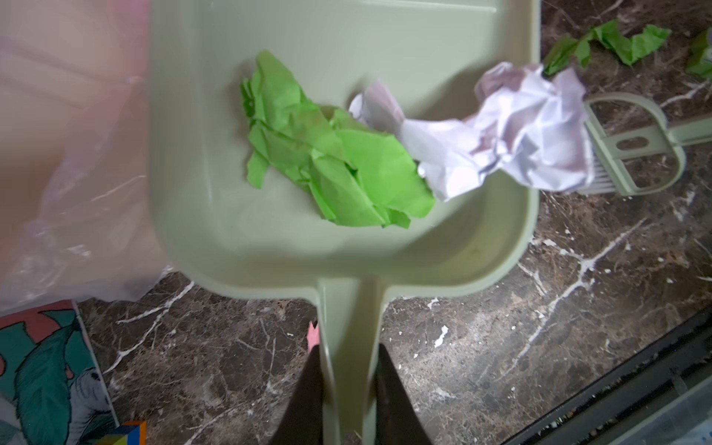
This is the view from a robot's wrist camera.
hand-cam up/down offset from the gripper's centerline to the white scrap at (531,131)	75 mm up
fingertip approach offset of the white scrap at (531,131)	15 mm
left/right shift for the white scrap at (531,131)	55 mm right
